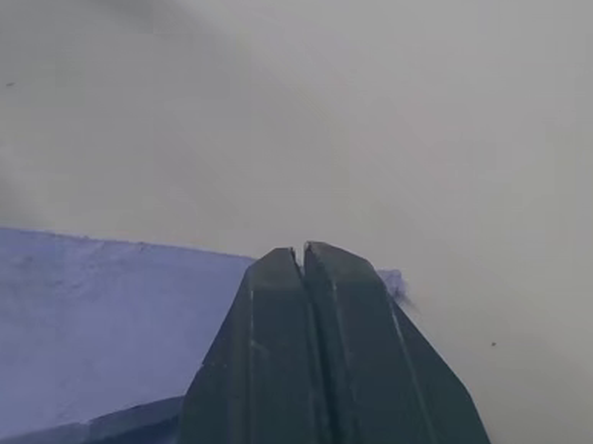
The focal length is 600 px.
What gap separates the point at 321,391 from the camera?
0.216 ft

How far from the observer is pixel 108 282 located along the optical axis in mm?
103

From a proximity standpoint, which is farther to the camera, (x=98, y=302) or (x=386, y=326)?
(x=98, y=302)

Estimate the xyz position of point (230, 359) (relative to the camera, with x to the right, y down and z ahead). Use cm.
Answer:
(-0.8, 1.6, 6.9)

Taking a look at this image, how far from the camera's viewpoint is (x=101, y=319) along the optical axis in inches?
3.85

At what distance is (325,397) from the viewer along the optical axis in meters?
0.065

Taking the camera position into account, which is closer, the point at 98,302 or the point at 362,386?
the point at 362,386

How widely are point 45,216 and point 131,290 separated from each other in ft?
0.132

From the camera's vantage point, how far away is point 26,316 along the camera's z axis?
0.315 feet

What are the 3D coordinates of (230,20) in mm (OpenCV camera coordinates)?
(-19, -59, 172)

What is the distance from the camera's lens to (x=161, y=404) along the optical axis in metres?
0.088

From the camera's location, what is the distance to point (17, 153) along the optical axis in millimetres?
142

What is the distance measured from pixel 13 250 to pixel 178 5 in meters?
0.101

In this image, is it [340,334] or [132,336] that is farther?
[132,336]

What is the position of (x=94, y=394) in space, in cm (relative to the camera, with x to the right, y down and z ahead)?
(-3.0, 2.6, 8.8)

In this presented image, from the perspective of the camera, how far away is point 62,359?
0.091m

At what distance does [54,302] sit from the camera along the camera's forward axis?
0.099m
